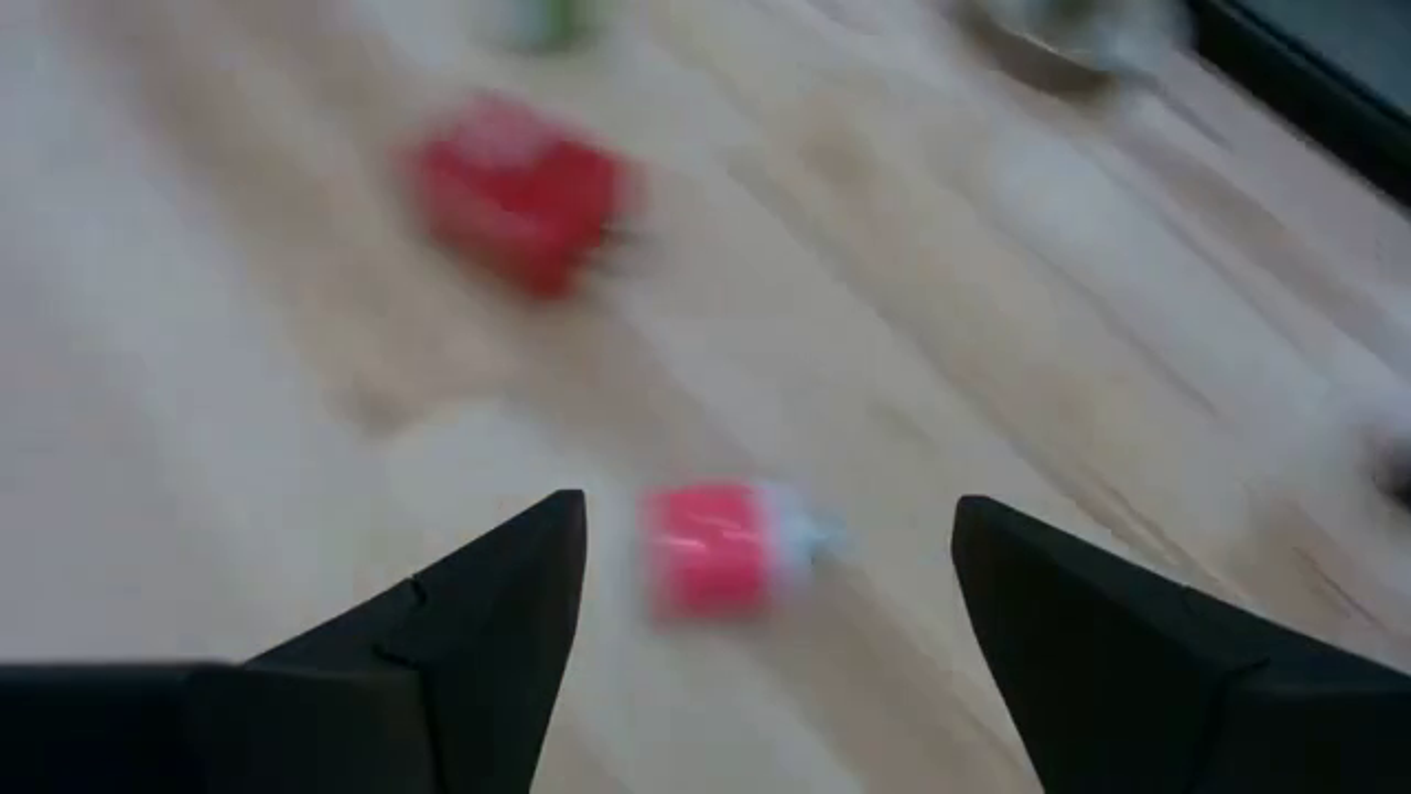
1. gripper aperture needed for the red block? (in cm) Use a full sentence.
Edge to edge, the red block spans 6.0 cm.
2. Report the depth value at the red block. (in cm) Use a full sentence.
In this image, the depth of the red block is roughly 21.4 cm.
